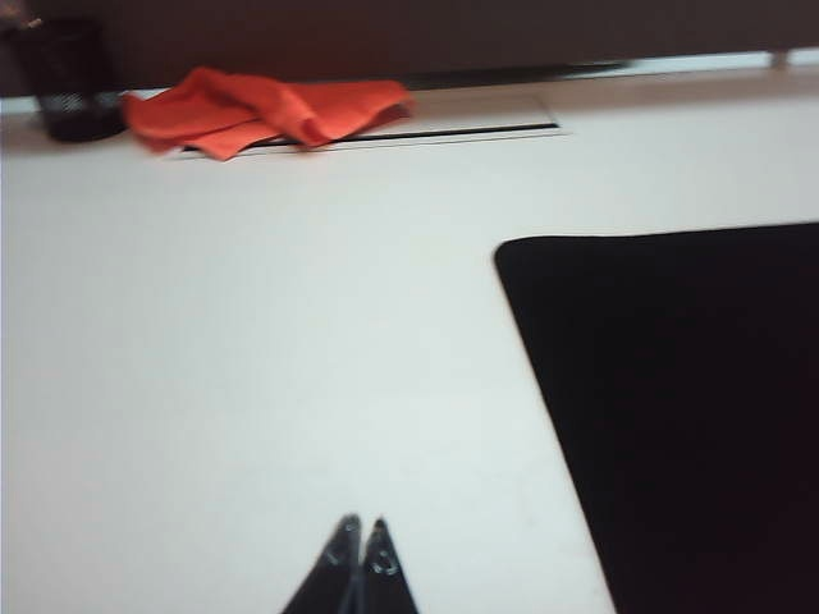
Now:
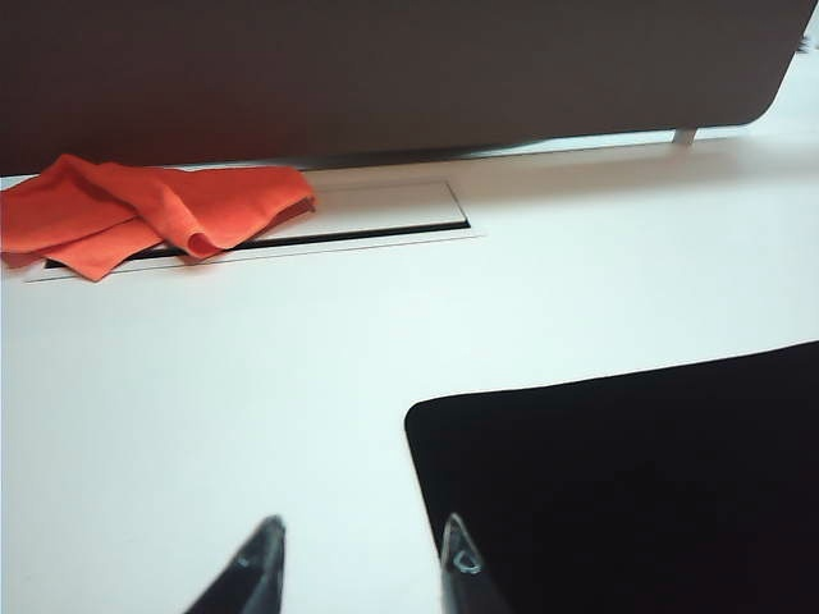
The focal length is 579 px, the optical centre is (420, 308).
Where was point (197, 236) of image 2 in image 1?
[309, 121]
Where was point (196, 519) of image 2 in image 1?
[313, 310]
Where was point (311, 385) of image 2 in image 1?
[410, 231]
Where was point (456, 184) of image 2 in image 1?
[546, 98]
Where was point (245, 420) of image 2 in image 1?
[352, 251]
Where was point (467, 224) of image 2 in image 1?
[555, 125]
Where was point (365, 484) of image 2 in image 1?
[458, 295]
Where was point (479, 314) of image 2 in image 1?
[566, 187]
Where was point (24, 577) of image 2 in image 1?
[172, 339]
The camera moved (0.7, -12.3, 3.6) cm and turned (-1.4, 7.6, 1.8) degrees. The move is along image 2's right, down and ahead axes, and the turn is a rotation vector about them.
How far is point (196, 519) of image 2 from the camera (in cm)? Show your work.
Same point in image 1: (313, 310)
Lens distortion: small
Without the rotation = (313, 310) rotated by (1.4, -7.6, -1.8) degrees = (231, 300)
Shift in y = 300 - 519 = -219 px
Pixels from centre = 300 - 308 = -8 px
Depth = (focal length · move down - pixels from centre · move ahead) / shift = (579 · (-12.3) - (-8) · 3.6) / (-219) = (-7121.7 - (-28.8)) / (-219) = -7092.9 / (-219) = 32.4 cm
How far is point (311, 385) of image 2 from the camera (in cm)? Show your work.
Same point in image 1: (410, 231)
Lens distortion: small
Without the rotation = (410, 231) rotated by (1.4, -7.6, -1.8) degrees = (330, 217)
Shift in y = 217 - 385 = -168 px
Pixels from centre = 217 - 308 = -91 px
Depth = (focal length · move down - pixels from centre · move ahead) / shift = (579 · (-12.3) - (-91) · 3.6) / (-168) = (-7121.7 - (-327.6)) / (-168) = -6794.1 / (-168) = 40.4 cm
